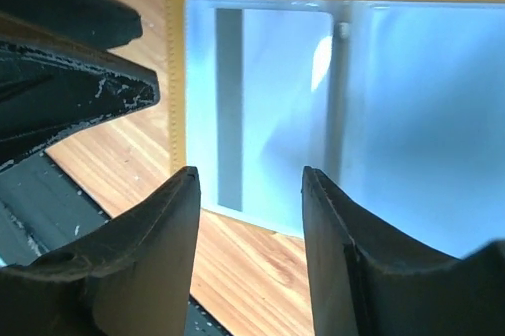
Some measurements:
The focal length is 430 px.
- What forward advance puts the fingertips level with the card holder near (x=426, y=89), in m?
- 0.016 metres
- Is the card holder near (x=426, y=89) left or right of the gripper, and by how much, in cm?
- 6.3 centimetres to the right
